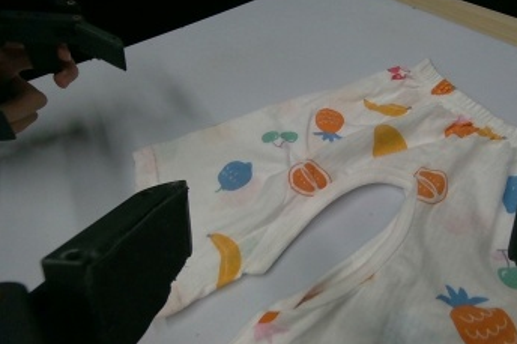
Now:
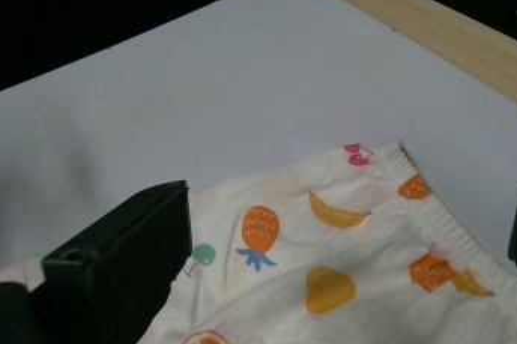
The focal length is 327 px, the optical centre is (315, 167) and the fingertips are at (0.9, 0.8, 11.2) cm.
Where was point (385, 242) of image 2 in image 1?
[425, 118]
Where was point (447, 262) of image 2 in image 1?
[472, 123]
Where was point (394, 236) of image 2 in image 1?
[431, 114]
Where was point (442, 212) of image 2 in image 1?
[465, 98]
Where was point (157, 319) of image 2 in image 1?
[261, 170]
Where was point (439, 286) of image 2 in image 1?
[468, 135]
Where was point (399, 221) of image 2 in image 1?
[434, 106]
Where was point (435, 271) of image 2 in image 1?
[464, 128]
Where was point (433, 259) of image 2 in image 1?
[462, 123]
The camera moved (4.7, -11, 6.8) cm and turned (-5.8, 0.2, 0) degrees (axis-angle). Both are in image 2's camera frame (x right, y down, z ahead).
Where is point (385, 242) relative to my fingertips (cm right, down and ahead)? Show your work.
Same point in image 1: (425, 118)
Lens distortion: small
Corrected for the turn = (425, 118) rotated by (5.8, -0.2, 0) degrees = (426, 84)
Disparity in y = 84 - 242 = -158 px
Pixels from centre = 84 - 167 = -83 px
Depth = (focal length * move down - pixels from centre * move ahead) / disparity = (327 * (-11) - (-83) * 6.8) / (-158) = (-3597 - (-564.4)) / (-158) = -3032.6 / (-158) = 19.2 cm
Right of the camera = (x - centre x) * depth / focal length = (385 - 315) * 19.2 / 327 = 4.1 cm
Down from the camera = (y - centre y) * depth / focal length = (242 - 167) * 19.2 / 327 = 4.4 cm
Offset = (right, down, depth) - fingertips = (4.1, 4.4, 19.2) - (0.9, 0.8, 11.2) = (3.2, 3.6, 8.0) cm
Is that point where the fingertips would close? no
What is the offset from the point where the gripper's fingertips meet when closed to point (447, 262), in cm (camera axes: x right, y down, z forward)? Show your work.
Same point in image 1: (472, 123)
Lens distortion: small
Corrected for the turn = (472, 123) rotated by (5.8, -0.2, 0) degrees = (474, 89)
Disparity in y = 89 - 262 = -173 px
Pixels from centre = 89 - 167 = -78 px
Depth = (focal length * move down - pixels from centre * move ahead) / disparity = (327 * (-11) - (-78) * 6.8) / (-173) = (-3597 - (-530.4)) / (-173) = -3066.6 / (-173) = 17.7 cm
Right of the camera = (x - centre x) * depth / focal length = (447 - 315) * 17.7 / 327 = 7.1 cm
Down from the camera = (y - centre y) * depth / focal length = (262 - 167) * 17.7 / 327 = 5.1 cm
Offset = (right, down, depth) - fingertips = (7.1, 5.1, 17.7) - (0.9, 0.8, 11.2) = (6.2, 4.3, 6.5) cm
Is that point where the fingertips would close? no
